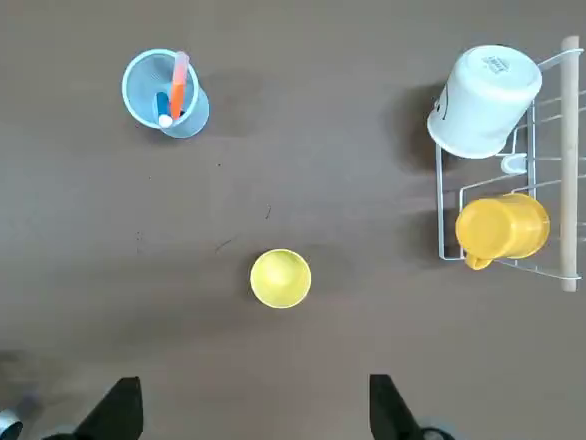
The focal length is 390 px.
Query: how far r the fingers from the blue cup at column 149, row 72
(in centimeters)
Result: From the fingertips, the distance to the blue cup at column 149, row 72 comes to 44.2 cm.
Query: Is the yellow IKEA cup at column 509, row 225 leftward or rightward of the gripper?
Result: The yellow IKEA cup at column 509, row 225 lies to the gripper's right.
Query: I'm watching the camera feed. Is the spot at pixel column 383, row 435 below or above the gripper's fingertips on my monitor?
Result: In the photo, the spot at pixel column 383, row 435 is below the gripper's fingertips.
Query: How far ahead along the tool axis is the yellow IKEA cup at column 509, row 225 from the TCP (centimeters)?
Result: The approach depth from the fingertips to the yellow IKEA cup at column 509, row 225 is about 24.7 cm.
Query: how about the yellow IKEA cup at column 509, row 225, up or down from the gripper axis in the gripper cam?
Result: To point right at the yellow IKEA cup at column 509, row 225, the image-frame shift for the gripper is up.
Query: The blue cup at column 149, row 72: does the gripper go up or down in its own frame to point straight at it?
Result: For pointing at the blue cup at column 149, row 72, the required vertical shift in the end effector's frame is up.
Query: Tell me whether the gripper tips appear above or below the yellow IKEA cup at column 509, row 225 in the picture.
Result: In the picture, the gripper tips are below the yellow IKEA cup at column 509, row 225.
